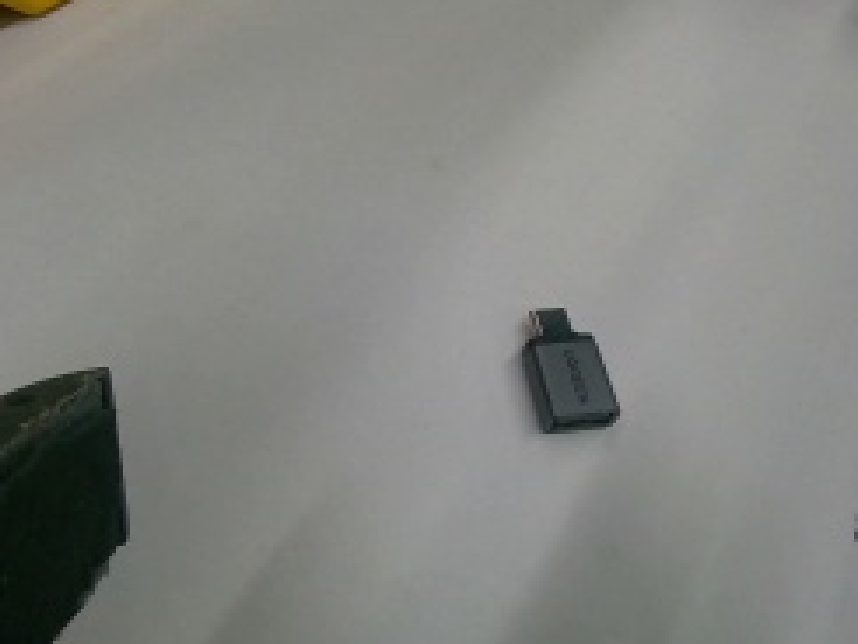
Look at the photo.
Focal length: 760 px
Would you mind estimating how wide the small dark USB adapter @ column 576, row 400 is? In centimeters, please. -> Approximately 1.4 centimeters.
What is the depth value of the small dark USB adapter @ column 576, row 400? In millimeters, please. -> Looks like 147 millimeters.
